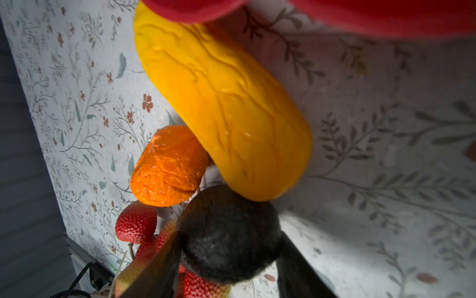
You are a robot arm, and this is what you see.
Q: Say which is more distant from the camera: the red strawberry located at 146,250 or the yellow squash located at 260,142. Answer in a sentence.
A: Of the red strawberry located at 146,250 and the yellow squash located at 260,142, the one sitting further away is the red strawberry.
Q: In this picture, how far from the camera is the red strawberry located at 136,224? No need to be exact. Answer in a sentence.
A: The z-distance from the camera to the red strawberry located at 136,224 is 16 cm.
